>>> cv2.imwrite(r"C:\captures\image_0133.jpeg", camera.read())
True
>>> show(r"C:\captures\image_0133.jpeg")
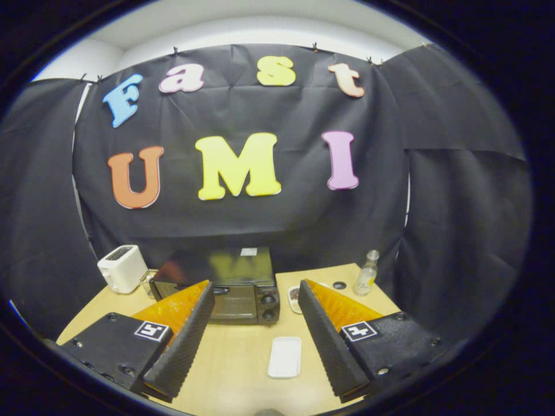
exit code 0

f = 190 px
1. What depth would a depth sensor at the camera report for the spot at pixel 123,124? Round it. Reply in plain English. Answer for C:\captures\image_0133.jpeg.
That's 60 centimetres.
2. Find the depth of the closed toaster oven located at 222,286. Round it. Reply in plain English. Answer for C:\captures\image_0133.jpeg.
Depth: 39 centimetres.
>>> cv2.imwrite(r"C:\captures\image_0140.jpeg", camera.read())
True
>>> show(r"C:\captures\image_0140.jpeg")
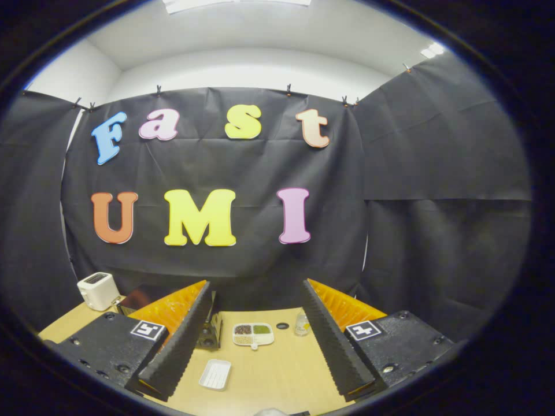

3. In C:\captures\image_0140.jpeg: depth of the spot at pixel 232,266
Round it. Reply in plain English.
85 centimetres, roughly.
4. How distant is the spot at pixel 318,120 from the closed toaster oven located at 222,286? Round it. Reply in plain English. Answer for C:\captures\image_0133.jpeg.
Best guess: 84 centimetres.
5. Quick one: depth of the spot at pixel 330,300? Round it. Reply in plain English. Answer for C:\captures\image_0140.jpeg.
11 centimetres from the camera.
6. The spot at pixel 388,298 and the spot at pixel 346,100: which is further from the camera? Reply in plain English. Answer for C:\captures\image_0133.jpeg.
The spot at pixel 346,100, it's more distant.
